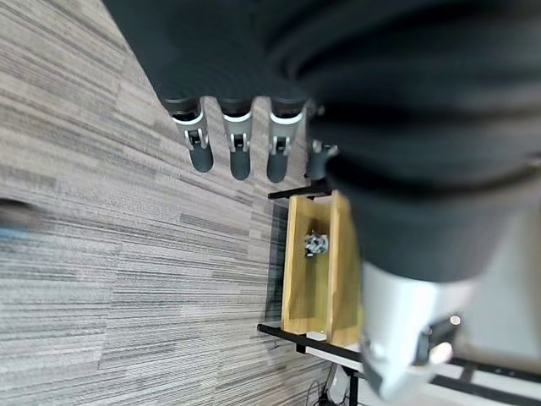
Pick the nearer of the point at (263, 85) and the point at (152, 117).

The point at (263, 85)

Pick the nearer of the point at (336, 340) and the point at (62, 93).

The point at (62, 93)

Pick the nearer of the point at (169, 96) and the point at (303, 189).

The point at (169, 96)

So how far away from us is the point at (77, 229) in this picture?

Around 592 mm

